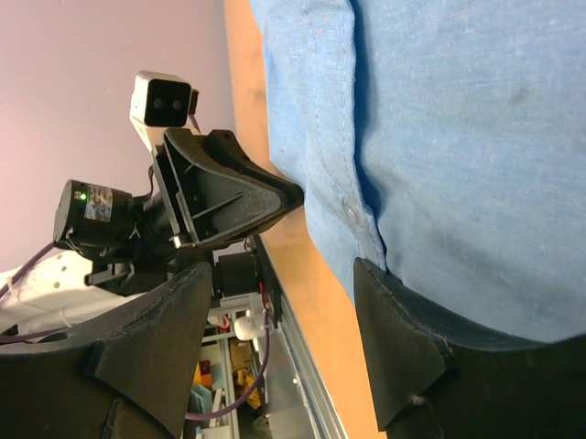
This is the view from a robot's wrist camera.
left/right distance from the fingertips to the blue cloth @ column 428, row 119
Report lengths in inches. right 1.7 in
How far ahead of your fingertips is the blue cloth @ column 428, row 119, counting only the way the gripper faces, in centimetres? approx. 0.7 cm
